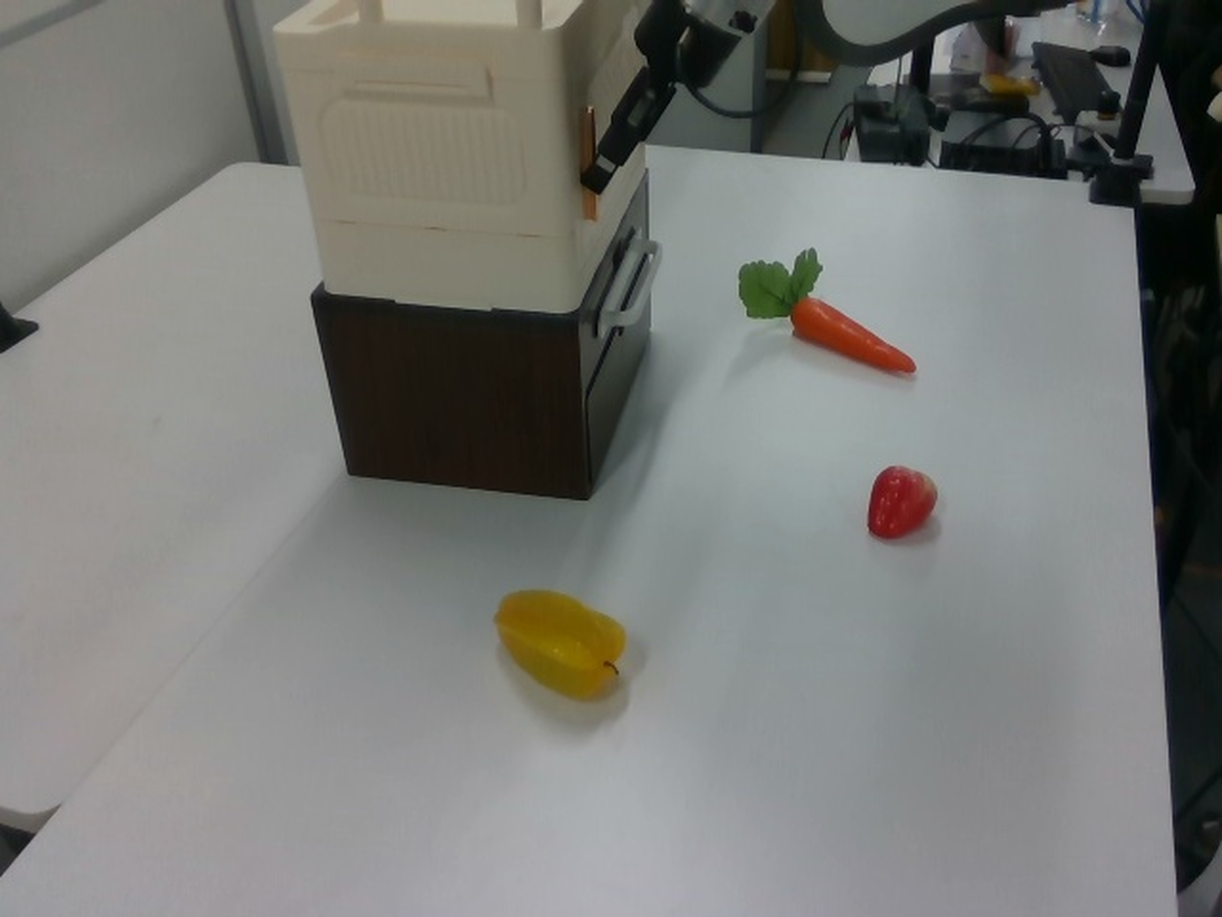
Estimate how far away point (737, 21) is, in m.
0.891
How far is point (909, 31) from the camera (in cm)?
78.4
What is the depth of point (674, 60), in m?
0.917
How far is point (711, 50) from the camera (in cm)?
91.3
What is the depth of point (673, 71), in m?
0.923
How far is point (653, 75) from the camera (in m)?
0.928
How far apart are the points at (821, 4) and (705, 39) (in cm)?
14.0
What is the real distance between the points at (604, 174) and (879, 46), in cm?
28.6
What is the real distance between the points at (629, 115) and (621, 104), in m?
0.044
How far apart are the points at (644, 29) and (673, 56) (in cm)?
3.4
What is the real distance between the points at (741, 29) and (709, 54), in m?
0.032
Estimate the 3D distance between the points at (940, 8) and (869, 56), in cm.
5.4
